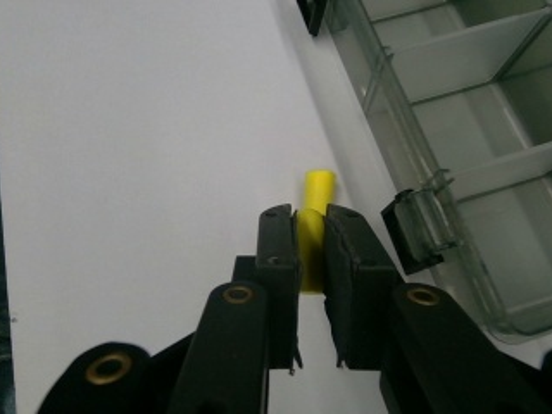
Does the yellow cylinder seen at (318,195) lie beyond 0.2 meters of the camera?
No
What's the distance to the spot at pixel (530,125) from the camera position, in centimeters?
~15.9 centimeters
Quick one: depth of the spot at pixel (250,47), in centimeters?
~18.3 centimeters
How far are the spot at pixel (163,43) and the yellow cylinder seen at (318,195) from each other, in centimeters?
~11.2 centimeters
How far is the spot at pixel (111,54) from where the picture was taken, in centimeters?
~18.5 centimeters
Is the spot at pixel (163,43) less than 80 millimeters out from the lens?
No
